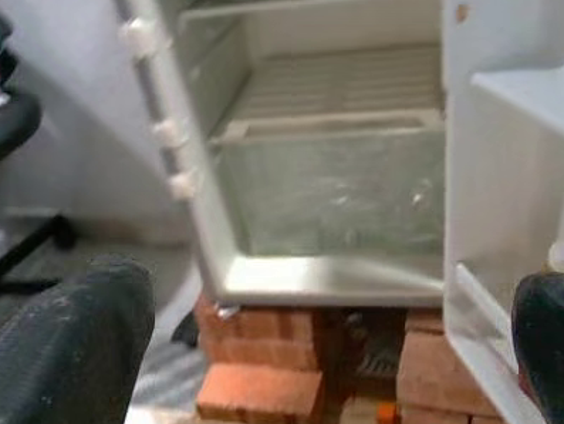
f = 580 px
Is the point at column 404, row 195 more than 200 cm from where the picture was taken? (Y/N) N.
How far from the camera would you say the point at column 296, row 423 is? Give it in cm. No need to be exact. 90
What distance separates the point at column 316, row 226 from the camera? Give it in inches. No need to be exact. 35
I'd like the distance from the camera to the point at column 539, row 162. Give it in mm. 532
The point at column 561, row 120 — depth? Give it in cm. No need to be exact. 42
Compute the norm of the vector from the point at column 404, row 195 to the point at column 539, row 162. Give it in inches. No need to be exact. 12
